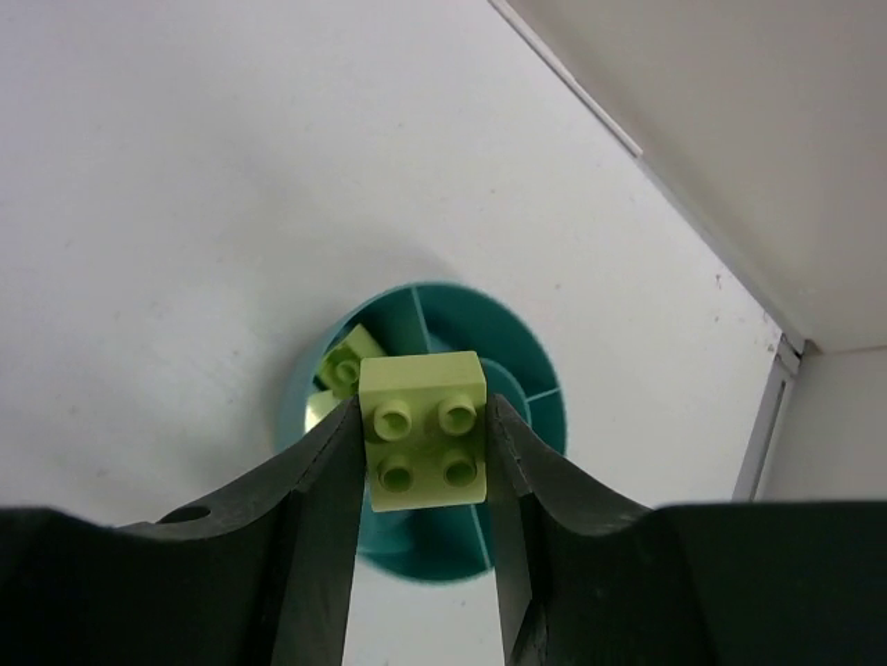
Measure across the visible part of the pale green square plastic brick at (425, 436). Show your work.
Physical span ≈ 4.1 cm
Endpoints: (420, 356), (430, 507)
Span in pixels = √((430 - 420)² + (507 - 356)²) = 151 px
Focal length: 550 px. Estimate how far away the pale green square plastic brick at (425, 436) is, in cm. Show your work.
Depth = focal length × physical span / span in pixels = 550 × 4.1 / 151 = 14.9 cm
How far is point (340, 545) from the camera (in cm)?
10.3
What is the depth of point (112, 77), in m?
0.314
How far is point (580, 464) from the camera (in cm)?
42.8
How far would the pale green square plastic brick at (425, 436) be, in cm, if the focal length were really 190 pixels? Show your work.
Depth = focal length × physical span / span in pixels = 190 × 4.1 / 151 = 5.2 cm
